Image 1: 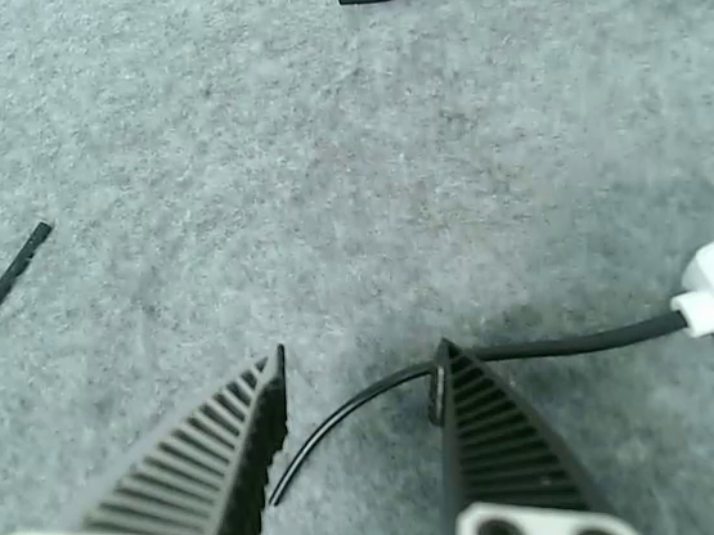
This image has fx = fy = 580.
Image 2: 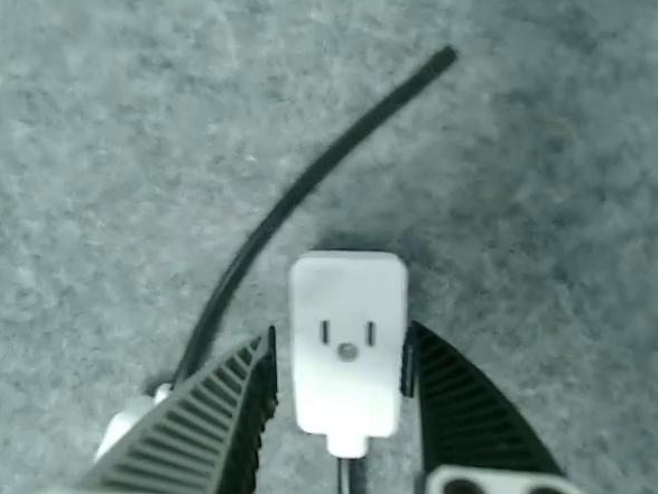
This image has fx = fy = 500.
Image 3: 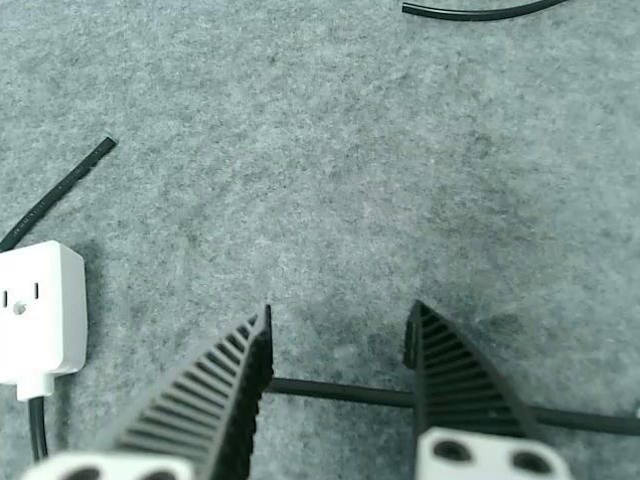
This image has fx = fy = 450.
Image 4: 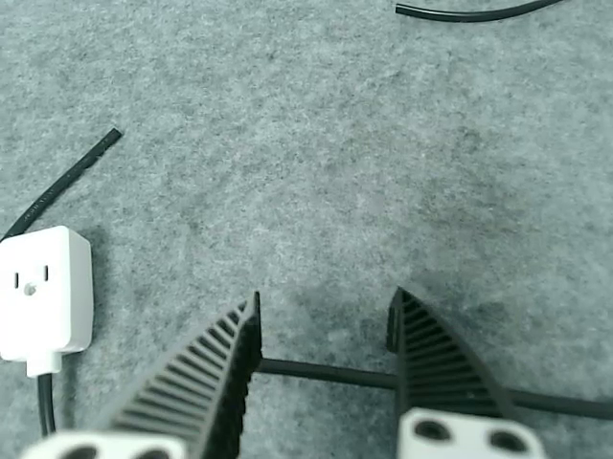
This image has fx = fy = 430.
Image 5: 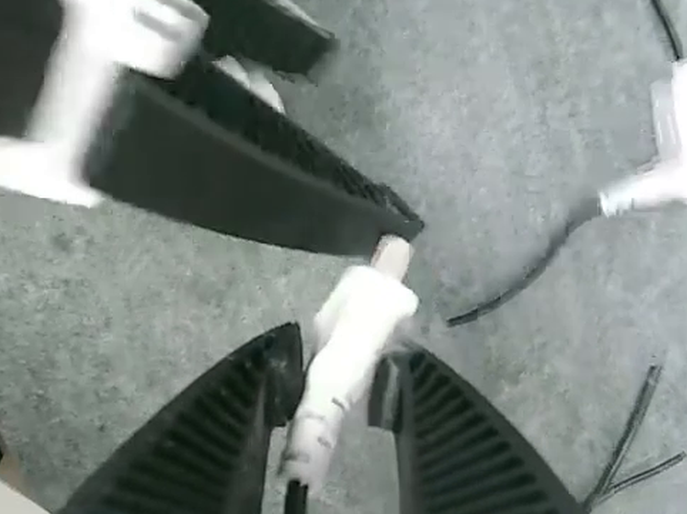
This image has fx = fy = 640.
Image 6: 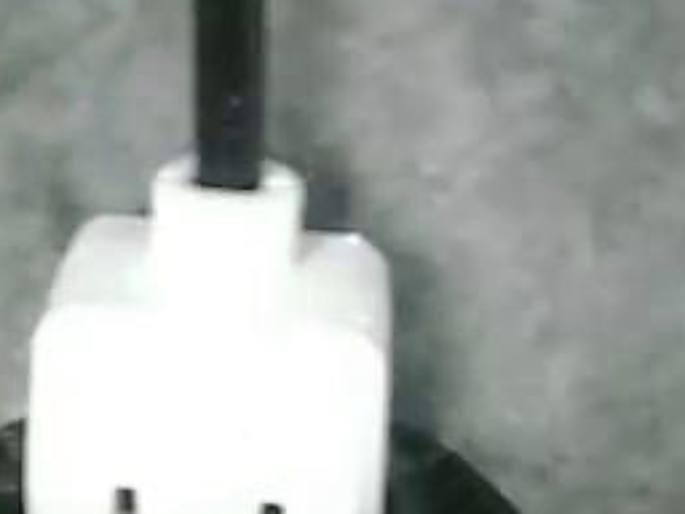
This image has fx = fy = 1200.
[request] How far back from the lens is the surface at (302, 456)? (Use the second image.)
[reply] 155 mm
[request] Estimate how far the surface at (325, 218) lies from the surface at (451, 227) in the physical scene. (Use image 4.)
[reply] 52 mm
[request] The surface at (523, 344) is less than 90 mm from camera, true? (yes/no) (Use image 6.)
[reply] No
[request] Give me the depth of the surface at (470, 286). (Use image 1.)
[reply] 183 mm
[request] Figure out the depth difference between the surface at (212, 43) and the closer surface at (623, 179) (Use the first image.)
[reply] 74 mm
